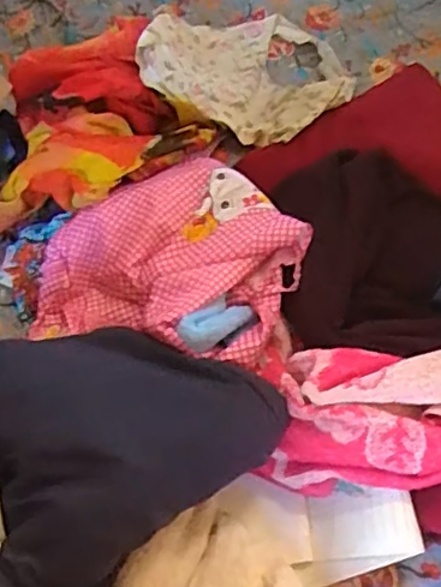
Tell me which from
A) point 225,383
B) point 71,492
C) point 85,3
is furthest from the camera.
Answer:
point 85,3

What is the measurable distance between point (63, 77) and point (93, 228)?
20.5 cm

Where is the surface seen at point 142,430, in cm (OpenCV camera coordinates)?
(-5.9, 10.3, 51.9)

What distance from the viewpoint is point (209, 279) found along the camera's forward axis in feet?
2.05

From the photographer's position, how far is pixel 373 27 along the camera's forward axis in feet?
3.02

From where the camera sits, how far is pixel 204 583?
0.57 meters

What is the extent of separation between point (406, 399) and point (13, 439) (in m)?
0.31

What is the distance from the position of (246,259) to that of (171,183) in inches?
5.45

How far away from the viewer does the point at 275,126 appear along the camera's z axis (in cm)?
80.4

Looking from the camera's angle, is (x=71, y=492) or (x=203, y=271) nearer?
(x=71, y=492)

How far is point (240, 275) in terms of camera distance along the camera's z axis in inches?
25.24

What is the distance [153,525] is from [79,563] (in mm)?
58

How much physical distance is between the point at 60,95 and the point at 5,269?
0.672 feet

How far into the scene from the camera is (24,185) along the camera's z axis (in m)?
0.71

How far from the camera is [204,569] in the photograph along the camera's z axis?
1.888 ft

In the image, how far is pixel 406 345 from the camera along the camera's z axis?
58.6 cm

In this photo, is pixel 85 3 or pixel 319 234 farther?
pixel 85 3

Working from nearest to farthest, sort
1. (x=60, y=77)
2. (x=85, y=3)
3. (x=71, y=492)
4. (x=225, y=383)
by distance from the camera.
(x=71, y=492), (x=225, y=383), (x=60, y=77), (x=85, y=3)

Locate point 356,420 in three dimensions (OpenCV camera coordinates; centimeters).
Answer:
(11.3, 10.5, 55.8)

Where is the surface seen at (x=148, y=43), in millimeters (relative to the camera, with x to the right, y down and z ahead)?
(-86, -300, 797)

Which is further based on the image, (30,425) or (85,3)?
(85,3)

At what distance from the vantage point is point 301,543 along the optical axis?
599 millimetres

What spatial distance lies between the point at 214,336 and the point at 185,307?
3.7 cm
